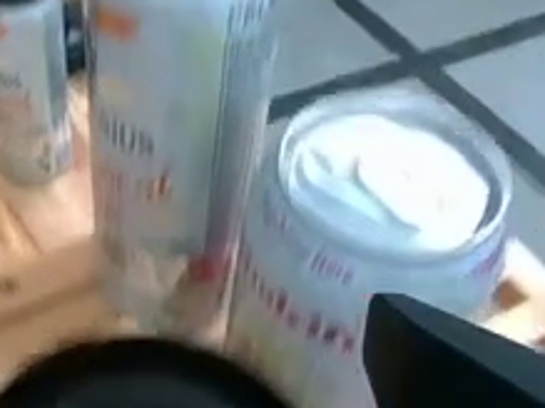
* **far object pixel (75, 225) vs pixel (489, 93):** pixel (489, 93)
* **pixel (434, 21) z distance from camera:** 7.4 ft
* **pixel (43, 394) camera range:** 0.4 ft
